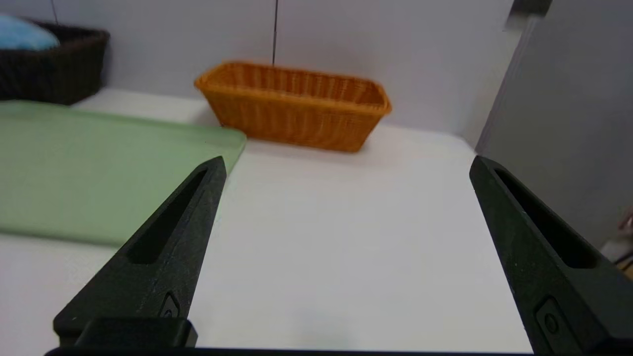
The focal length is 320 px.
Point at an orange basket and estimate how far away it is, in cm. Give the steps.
Position in the image: (295, 107)
Edges: (203, 93), (380, 118)
Size in pixels = sqrt((380 - 203)^2 + (118 - 93)^2) = 179 px
True size: about 25.3 cm
Depth = focal length * true size / size in pixels = 320 * 25.3 / 179 = 45.2 cm
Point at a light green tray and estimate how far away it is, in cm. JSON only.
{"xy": [95, 166], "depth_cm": 37.9}
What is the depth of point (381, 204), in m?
0.391
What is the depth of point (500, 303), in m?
0.277
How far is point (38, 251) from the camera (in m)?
0.262
